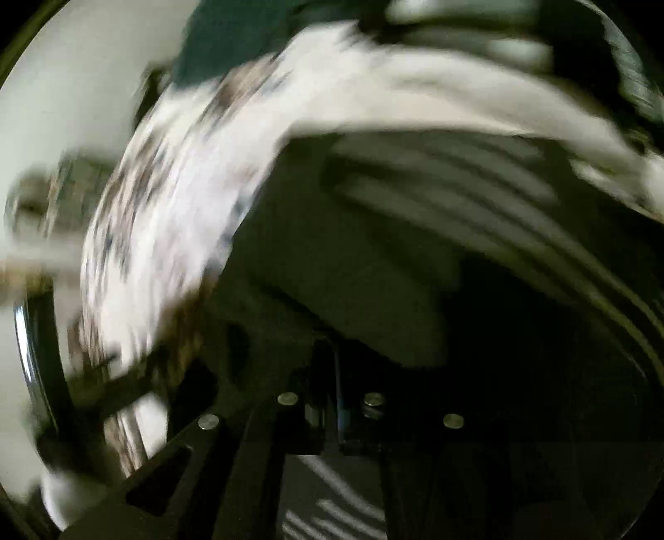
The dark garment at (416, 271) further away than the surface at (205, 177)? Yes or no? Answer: no
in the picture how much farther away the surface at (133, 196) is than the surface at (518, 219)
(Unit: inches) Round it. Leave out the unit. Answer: 7
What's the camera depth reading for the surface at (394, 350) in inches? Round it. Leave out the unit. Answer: 5
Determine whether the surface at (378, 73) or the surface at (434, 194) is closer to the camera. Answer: surface at (434, 194)
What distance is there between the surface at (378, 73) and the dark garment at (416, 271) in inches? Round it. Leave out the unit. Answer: 8
